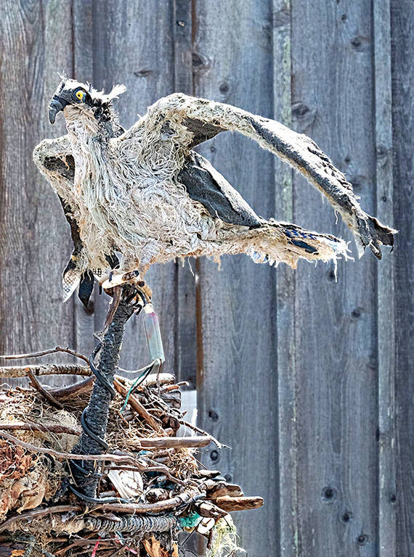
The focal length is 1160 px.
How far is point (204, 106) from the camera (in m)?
2.228
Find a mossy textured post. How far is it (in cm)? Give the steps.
Position in the image: (99, 403)
Endpoints: (82, 493), (124, 287)
Span in the image = √((124 − 82)² + (493 − 287)²) = 210 px
True span ≈ 43.0 cm
Distance = focal length × true span / span in the image = 1160 × 43.0 / 210 = 237.5 cm
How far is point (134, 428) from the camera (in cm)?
263.1
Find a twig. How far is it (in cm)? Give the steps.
Position in the image: (151, 505)
Endpoints: (90, 511), (205, 494)
Span in the image = √((205 − 90)² + (511 − 494)²) = 116 px
True span ≈ 24.4 cm
Distance = focal length × true span / span in the image = 1160 × 24.4 / 116 = 244.0 cm
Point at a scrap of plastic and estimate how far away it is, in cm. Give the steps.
Position in the image: (153, 333)
Endpoints: (147, 304), (157, 359)
Span in the image = √((157 − 147)² + (359 − 304)²) = 56 px
True span ≈ 11.4 cm
Distance = focal length × true span / span in the image = 1160 × 11.4 / 56 = 236.1 cm
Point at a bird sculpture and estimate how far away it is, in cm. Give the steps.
Position in the image: (176, 190)
Endpoints: (36, 164), (394, 230)
Span in the image = √((394 − 36)² + (230 − 164)²) = 364 px
True span ≈ 72.3 cm
Distance = focal length × true span / span in the image = 1160 × 72.3 / 364 = 230.4 cm
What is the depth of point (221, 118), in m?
2.210
